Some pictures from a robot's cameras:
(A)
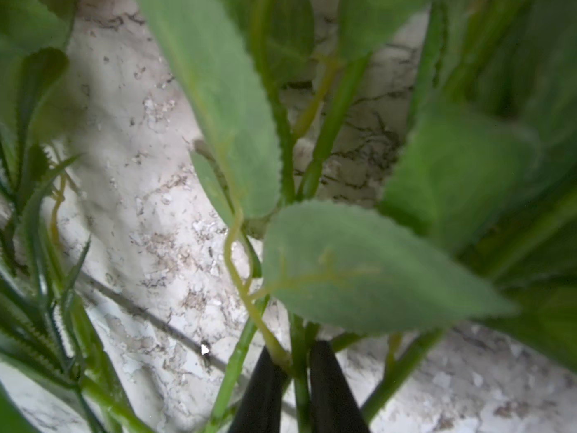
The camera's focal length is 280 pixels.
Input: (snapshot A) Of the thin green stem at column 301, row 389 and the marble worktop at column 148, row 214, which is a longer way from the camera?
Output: marble worktop
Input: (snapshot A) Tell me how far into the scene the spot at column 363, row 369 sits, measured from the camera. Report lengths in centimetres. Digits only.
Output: 10.9
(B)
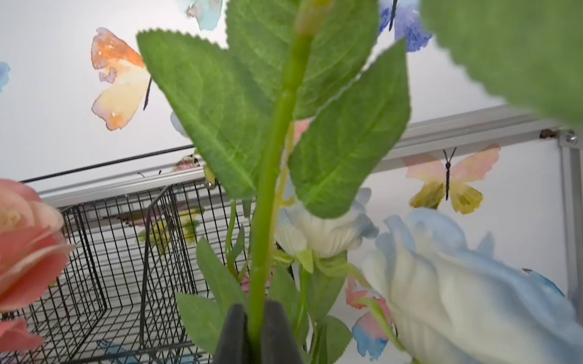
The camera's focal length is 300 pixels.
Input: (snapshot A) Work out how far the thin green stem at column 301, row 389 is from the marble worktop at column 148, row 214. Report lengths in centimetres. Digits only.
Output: 9.0
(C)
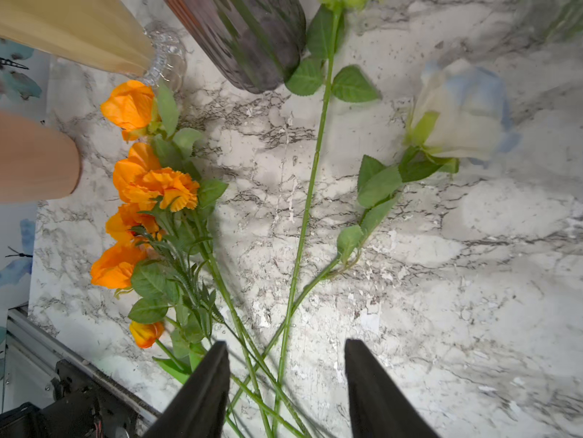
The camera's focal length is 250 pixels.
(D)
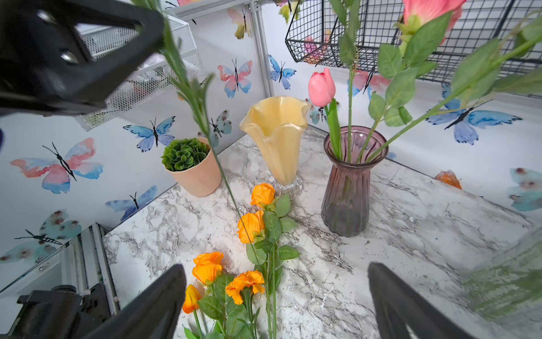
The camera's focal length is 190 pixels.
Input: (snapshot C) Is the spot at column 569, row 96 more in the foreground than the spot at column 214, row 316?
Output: yep
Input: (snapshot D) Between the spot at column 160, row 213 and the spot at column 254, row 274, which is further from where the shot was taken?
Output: spot at column 160, row 213
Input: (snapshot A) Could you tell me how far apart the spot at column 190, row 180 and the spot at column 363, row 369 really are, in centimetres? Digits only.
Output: 9.7
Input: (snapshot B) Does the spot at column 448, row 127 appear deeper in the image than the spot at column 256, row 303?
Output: yep
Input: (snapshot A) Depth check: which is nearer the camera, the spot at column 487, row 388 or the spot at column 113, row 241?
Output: spot at column 487, row 388
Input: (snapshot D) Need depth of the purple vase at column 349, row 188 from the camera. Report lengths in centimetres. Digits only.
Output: 33.1
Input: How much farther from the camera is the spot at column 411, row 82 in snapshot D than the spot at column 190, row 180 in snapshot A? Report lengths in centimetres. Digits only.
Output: 13.4
